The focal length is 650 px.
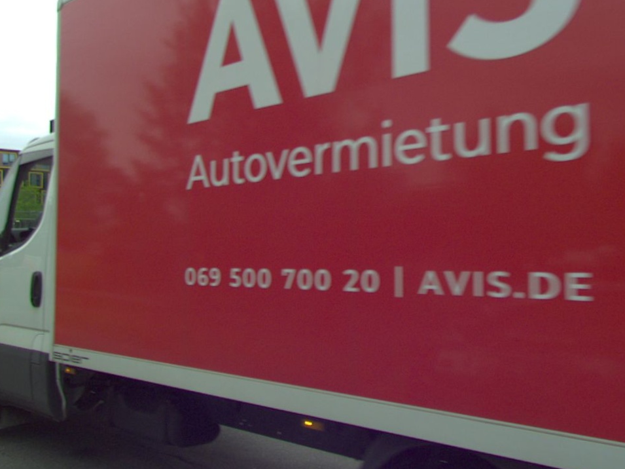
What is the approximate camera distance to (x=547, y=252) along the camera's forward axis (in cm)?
194

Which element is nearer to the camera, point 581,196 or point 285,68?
point 581,196

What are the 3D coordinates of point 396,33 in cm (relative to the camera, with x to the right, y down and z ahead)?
(30, -69, 230)

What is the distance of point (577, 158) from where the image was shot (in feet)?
6.25

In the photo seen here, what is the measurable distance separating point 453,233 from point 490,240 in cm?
13

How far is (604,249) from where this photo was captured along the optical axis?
1839mm

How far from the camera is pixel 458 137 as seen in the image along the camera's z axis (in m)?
2.15

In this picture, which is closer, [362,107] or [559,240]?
[559,240]

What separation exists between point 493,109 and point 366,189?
0.55 meters

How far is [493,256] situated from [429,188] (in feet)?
1.10

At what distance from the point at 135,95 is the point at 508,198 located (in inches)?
89.7

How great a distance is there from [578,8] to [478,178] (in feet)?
1.82

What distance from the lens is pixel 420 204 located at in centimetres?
223

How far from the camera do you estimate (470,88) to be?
213cm

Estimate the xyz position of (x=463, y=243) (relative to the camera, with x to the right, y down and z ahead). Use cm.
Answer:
(48, 3, 212)

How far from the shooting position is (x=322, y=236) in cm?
247

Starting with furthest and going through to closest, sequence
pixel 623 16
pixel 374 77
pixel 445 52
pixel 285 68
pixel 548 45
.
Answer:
pixel 285 68
pixel 374 77
pixel 445 52
pixel 548 45
pixel 623 16

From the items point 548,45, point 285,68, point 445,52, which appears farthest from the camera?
point 285,68

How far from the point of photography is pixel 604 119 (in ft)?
6.09

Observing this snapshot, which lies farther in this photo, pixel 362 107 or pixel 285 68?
pixel 285 68

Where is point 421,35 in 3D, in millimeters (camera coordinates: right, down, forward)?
(375, -664, 2231)

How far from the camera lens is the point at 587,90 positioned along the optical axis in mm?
1891

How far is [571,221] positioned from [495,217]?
0.23 meters
